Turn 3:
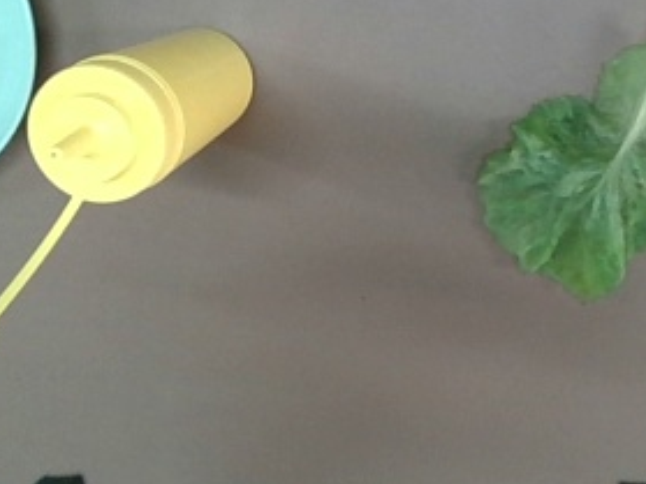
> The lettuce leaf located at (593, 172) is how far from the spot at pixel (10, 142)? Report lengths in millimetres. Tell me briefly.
roughly 362 millimetres
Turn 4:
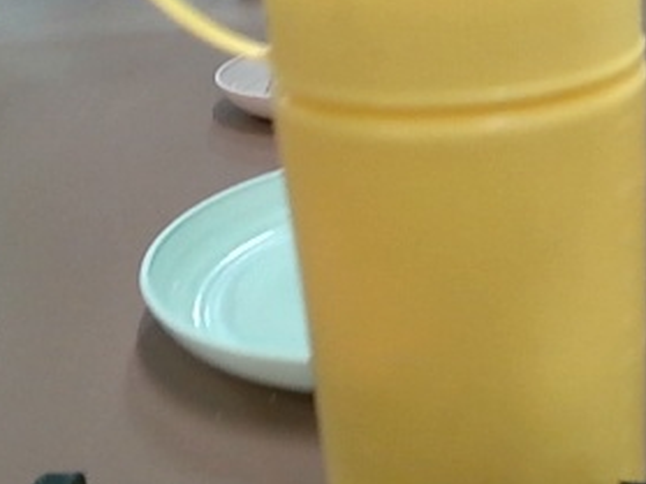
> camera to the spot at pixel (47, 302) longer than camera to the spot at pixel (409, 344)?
yes
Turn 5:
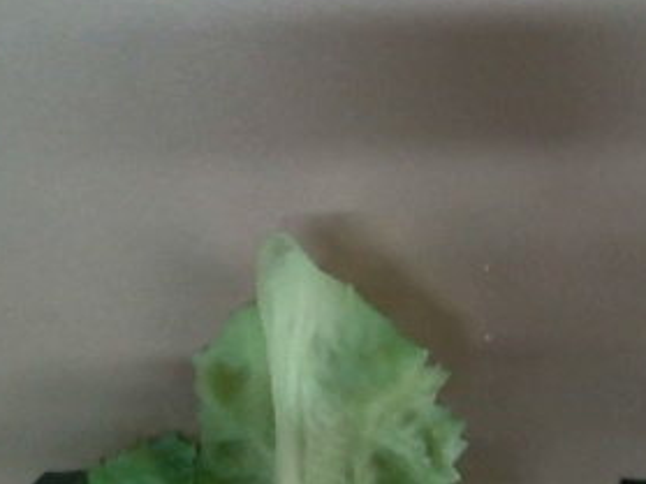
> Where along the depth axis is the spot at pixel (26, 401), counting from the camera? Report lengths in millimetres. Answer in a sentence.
It's 219 millimetres away.
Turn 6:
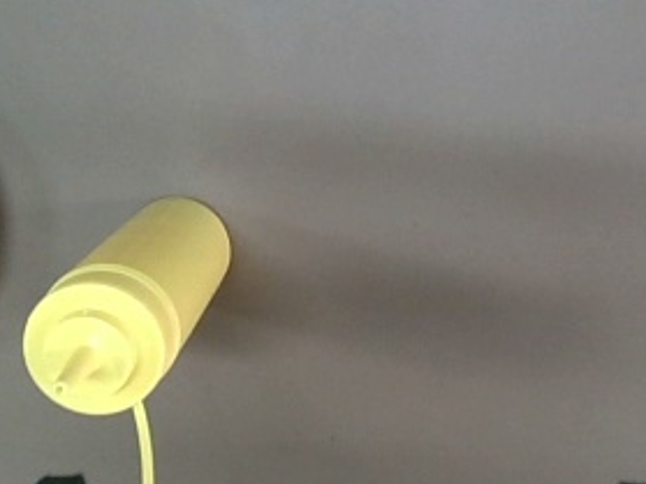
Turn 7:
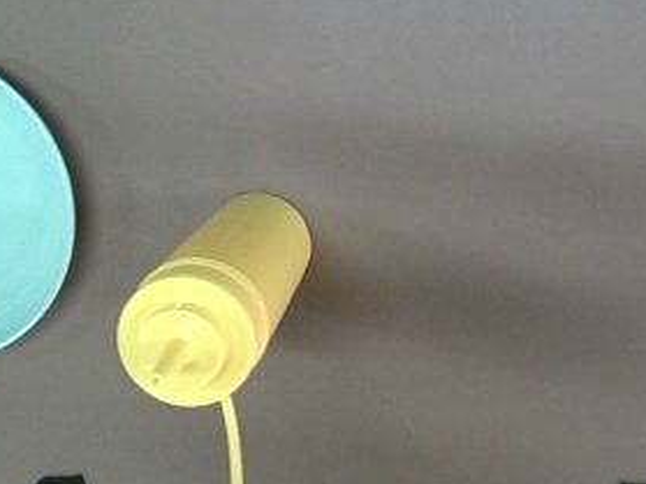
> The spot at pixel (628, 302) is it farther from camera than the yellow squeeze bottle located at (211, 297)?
yes
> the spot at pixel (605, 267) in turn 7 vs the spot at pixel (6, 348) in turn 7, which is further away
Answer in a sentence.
The spot at pixel (6, 348) in turn 7 is deeper.
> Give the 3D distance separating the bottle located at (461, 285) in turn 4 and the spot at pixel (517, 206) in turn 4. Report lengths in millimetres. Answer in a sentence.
It's about 14 millimetres.
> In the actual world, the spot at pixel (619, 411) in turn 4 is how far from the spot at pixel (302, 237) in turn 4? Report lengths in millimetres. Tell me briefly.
Straight line: 59 millimetres.
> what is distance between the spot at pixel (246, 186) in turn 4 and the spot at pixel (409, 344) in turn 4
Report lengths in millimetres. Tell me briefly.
Approximately 320 millimetres.
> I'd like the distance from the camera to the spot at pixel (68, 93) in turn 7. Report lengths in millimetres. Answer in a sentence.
Its depth is about 556 millimetres.
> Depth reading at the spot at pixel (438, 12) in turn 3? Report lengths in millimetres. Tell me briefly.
Around 513 millimetres.
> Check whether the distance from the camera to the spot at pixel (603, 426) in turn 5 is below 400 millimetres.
yes
